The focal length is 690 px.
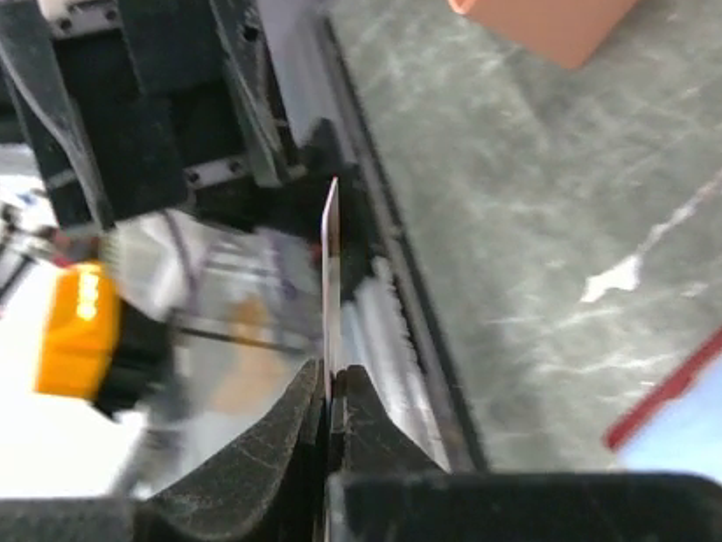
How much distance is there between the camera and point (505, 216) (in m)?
0.43

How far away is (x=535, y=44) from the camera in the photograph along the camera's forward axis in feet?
1.26

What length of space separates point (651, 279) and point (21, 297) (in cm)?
148.9

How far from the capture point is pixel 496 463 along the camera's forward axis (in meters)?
0.40

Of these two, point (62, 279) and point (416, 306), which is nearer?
point (416, 306)

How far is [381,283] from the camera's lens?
1.760ft

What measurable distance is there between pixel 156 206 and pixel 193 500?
0.26 metres

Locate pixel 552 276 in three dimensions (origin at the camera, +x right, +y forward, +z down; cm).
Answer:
(10.8, 38.9, 0.3)

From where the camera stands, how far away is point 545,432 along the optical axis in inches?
14.50

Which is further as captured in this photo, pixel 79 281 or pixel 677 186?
pixel 79 281

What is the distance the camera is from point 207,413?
841mm

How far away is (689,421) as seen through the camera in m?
0.29

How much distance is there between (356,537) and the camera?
32 millimetres

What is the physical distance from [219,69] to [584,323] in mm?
223

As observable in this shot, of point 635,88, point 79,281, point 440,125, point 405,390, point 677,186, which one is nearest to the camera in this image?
point 677,186

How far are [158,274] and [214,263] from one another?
78mm

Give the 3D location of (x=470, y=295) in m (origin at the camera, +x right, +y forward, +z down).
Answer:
(0.071, 0.446, 0.016)

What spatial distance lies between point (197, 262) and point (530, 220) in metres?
0.59

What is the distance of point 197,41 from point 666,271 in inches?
9.59

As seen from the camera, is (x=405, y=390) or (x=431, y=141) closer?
(x=405, y=390)

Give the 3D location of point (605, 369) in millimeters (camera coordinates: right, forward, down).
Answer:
(123, 346, 50)

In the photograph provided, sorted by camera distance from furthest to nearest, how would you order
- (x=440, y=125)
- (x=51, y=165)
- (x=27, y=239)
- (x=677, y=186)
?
1. (x=27, y=239)
2. (x=440, y=125)
3. (x=677, y=186)
4. (x=51, y=165)

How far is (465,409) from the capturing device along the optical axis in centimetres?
42.8
